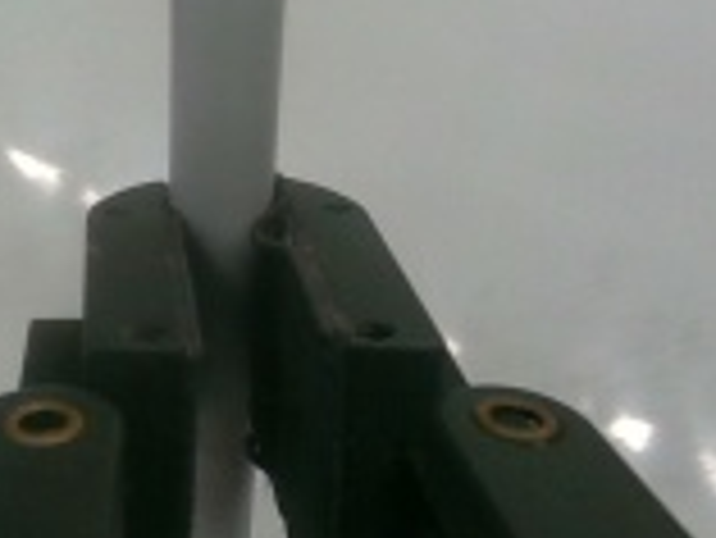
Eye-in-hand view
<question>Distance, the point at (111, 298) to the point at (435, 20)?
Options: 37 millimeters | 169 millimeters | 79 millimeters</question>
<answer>169 millimeters</answer>
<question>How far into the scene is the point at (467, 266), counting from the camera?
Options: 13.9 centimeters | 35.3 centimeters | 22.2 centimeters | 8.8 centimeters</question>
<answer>22.2 centimeters</answer>
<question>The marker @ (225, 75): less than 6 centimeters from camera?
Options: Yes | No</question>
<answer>No</answer>
